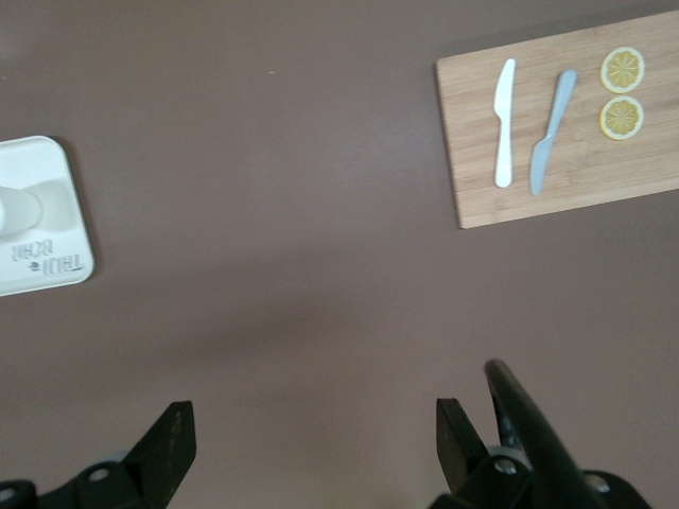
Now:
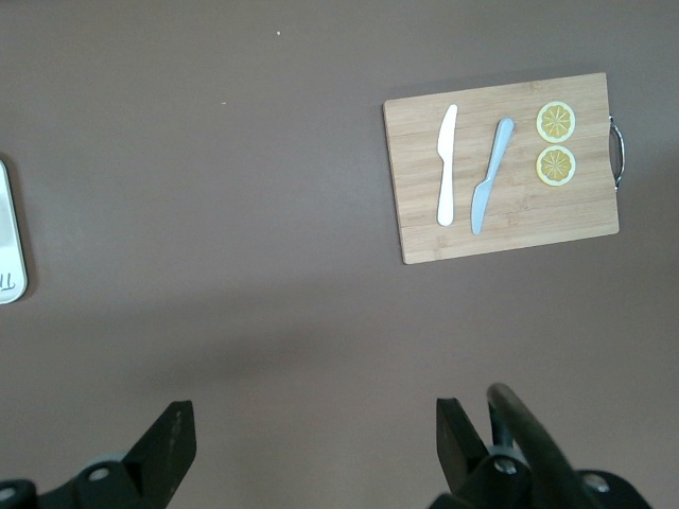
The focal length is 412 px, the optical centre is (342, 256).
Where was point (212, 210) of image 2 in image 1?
[266, 183]
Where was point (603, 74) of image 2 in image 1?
[676, 12]
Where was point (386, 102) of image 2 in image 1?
[439, 61]
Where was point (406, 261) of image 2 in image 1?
[463, 225]
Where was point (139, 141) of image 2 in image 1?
[190, 117]
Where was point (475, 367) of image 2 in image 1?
[534, 329]
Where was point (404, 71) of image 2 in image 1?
[457, 26]
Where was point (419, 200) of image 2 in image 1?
[475, 163]
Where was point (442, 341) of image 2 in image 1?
[500, 305]
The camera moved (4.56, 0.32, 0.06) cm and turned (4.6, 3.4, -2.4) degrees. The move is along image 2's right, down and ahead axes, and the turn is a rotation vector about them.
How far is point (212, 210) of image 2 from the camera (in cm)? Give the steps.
Same point in image 1: (266, 183)
Lens distortion: small
Without the rotation = (266, 183) rotated by (-4.6, -3.4, 2.4) degrees = (244, 212)
Shift in x = 244 - 212 = 32 px
Pixels from centre = 244 - 342 = -98 px
Depth = (focal length * move right - pixels from centre * move ahead) / shift = (412 * 4.56 - (-98) * 0.06) / 32 = (1878.72 - (-5.88)) / 32 = 1884.6 / 32 = 58.9 cm
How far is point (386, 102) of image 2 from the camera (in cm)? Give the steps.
Same point in image 1: (439, 61)
Lens distortion: small
Without the rotation = (439, 61) rotated by (-4.6, -3.4, 2.4) degrees = (418, 106)
Shift in x = 418 - 386 = 32 px
Pixels from centre = 418 - 342 = 76 px
Depth = (focal length * move right - pixels from centre * move ahead) / shift = (412 * 4.56 - 76 * 0.06) / 32 = (1878.72 - 4.56) / 32 = 1874.16 / 32 = 58.6 cm
